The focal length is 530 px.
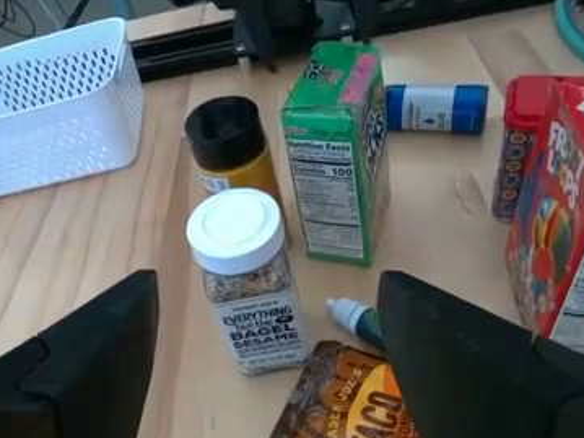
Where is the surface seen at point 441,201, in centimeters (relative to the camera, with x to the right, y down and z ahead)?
(10.1, -1.3, 37.9)

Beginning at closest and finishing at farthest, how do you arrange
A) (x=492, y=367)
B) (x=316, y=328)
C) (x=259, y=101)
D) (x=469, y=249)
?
(x=492, y=367)
(x=316, y=328)
(x=469, y=249)
(x=259, y=101)

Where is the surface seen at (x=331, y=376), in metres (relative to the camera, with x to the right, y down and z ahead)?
(0.020, 0.087, 0.297)

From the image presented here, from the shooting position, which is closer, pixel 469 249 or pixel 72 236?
pixel 469 249

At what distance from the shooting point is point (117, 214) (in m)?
0.427

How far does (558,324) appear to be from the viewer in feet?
0.868

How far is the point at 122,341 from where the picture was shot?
79mm

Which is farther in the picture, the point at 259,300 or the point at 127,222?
the point at 127,222

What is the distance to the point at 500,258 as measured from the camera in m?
0.340

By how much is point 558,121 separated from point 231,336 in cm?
18.5

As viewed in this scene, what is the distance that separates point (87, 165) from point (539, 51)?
1.350 feet

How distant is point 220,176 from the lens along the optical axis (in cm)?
30.1

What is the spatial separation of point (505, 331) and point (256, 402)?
9.32 inches

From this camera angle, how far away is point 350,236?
0.330 metres

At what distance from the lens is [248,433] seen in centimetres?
28.3

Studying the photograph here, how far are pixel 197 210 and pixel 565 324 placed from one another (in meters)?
0.180

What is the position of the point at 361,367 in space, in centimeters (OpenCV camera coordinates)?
(3.7, 8.1, 29.7)

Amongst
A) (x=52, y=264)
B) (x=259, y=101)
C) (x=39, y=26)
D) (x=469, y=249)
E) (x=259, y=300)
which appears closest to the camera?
(x=259, y=300)

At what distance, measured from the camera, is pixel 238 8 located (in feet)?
0.979

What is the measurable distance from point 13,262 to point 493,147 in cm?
38.5

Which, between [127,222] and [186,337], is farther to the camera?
[127,222]

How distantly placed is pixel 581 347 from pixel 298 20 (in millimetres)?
391

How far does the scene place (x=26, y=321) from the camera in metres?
0.360
